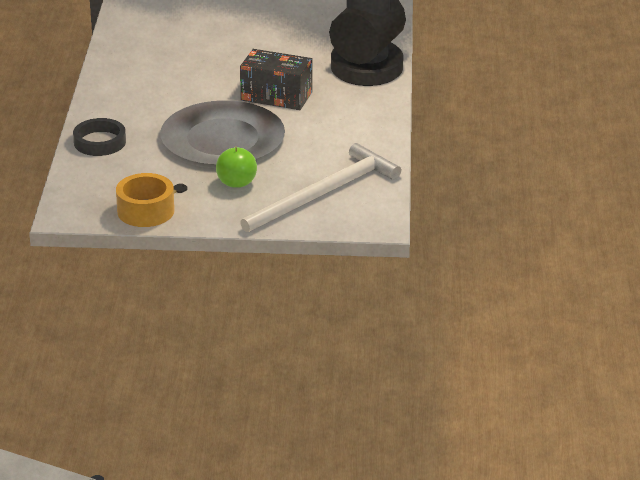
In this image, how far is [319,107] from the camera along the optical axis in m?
3.558

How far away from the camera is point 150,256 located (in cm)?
466.8

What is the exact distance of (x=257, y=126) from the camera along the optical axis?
3.487 meters

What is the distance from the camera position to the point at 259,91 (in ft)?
11.658

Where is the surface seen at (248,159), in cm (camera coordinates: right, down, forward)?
(-12.7, -14.3, 328.8)

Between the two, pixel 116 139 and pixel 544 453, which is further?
pixel 544 453

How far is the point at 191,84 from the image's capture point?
11.909ft

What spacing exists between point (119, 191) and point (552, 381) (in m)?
1.423

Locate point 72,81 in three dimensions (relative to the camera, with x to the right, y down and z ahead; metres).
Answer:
(-0.722, -0.462, 5.406)

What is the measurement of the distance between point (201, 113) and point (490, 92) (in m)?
1.990

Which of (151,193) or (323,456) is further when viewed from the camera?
(323,456)

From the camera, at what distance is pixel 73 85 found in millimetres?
5386

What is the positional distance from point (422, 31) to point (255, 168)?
97.01 inches

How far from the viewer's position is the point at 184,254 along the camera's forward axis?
4676 millimetres

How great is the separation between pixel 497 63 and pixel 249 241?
246.5cm

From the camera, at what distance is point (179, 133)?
11.346 feet

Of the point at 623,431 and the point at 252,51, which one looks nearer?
the point at 252,51
